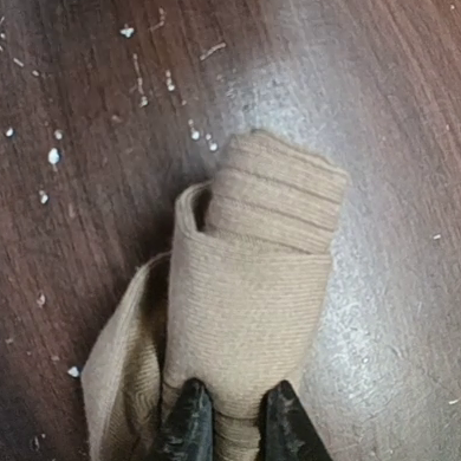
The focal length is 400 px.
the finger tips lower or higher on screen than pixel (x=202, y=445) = higher
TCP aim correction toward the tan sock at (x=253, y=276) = right by 0 cm, up by 4 cm
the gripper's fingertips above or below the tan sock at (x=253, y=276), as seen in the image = below
